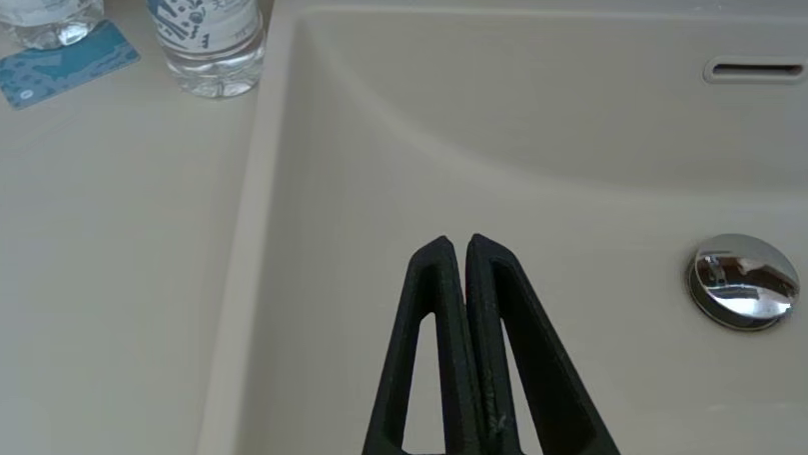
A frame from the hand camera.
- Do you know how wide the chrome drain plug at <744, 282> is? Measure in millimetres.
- 69 millimetres
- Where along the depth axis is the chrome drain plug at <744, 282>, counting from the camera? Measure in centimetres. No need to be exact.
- 42 centimetres
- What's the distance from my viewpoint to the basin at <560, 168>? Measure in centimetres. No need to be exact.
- 46 centimetres
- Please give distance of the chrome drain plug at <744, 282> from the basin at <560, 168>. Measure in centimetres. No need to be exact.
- 14 centimetres
